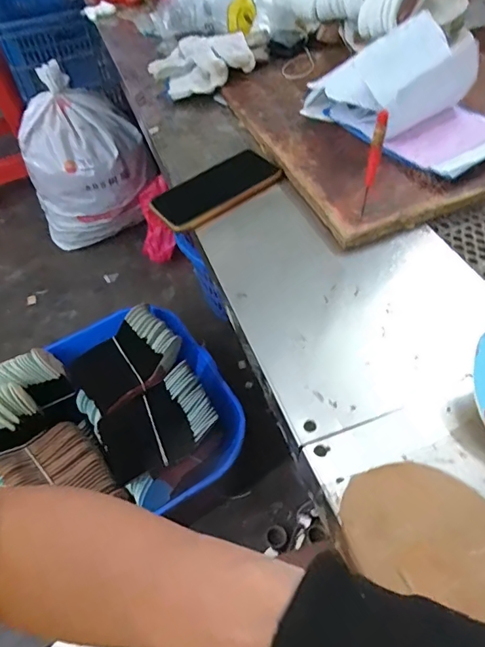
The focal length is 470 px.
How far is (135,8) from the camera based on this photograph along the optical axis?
3.398ft

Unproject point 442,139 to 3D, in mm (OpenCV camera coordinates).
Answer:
(238, -218, 553)

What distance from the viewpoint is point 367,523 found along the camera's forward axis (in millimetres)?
326

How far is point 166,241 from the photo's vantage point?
148.7 cm

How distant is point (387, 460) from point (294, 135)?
435mm

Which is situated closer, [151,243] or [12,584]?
[12,584]

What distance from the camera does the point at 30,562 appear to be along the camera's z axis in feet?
0.87

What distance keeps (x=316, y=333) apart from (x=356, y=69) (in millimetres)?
328

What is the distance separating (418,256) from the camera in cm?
48.8

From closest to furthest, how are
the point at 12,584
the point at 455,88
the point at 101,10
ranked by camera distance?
the point at 12,584 → the point at 455,88 → the point at 101,10

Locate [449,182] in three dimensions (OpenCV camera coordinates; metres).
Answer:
(0.232, -0.158, 0.522)

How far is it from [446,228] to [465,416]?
0.797 feet

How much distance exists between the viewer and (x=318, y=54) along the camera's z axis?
0.77 m

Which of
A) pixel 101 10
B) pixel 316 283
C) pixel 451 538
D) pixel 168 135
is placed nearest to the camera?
pixel 451 538

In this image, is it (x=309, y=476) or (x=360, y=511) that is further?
(x=309, y=476)

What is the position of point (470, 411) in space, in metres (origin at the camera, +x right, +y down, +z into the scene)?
(0.181, 0.070, 0.370)

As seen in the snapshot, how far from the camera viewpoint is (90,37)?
1.45 meters

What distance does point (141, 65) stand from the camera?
0.94 m

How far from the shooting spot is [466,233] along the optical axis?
520 millimetres

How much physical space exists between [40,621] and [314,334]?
0.30m

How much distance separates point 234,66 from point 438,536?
67.4cm

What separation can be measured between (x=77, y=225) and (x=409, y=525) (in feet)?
4.73
